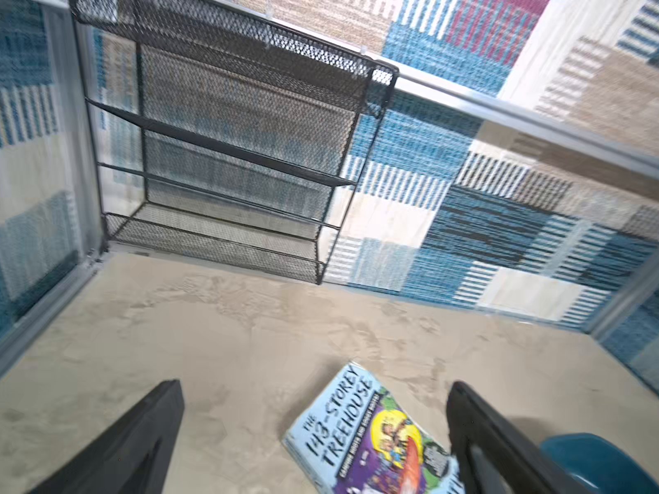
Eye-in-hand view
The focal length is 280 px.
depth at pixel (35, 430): 25.7cm.
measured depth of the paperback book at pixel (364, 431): 33.9cm.
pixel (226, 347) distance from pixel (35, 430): 19.8cm.
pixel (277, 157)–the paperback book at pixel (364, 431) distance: 40.5cm.
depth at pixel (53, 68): 34.6cm.
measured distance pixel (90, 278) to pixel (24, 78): 26.3cm.
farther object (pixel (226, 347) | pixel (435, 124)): Pixel (435, 124).
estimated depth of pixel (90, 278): 41.5cm.
